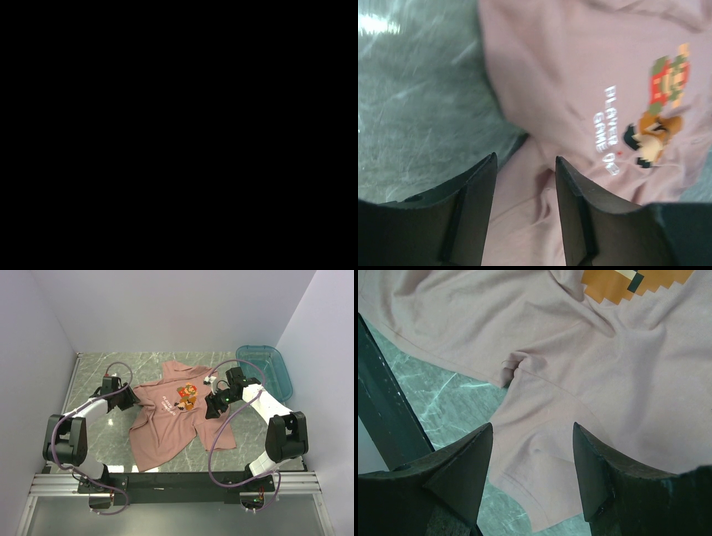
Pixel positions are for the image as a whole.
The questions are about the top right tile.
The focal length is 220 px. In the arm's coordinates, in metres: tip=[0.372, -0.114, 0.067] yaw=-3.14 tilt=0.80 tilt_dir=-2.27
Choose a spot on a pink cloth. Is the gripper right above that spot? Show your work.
Pink cloth: pixel (579, 66)
Where the gripper would land: (494, 138)
Error right in the picture ≈ 0.091 m
Error up in the picture ≈ 0.062 m
Picture right, in the arm's axes = (cos(yaw), sin(yaw)) = (cos(-3.14), sin(-3.14)) = (-1.000, -0.002)
Picture up, in the arm's axes = (-sin(yaw), cos(yaw)) = (0.002, -1.000)
Move = error right · picture right + error up · picture up = 0.091 · (-1.000, -0.002) + 0.062 · (0.002, -1.000) = (-0.091, -0.062) m
New position = tip + move = (0.372, -0.114) + (-0.091, -0.062) = (0.281, -0.176) m
Length of the move = √((-0.091)² + (-0.062)²) = 0.110 m
Lined up (within 0.02 m)? 0.110 ≥ 0.02, so no
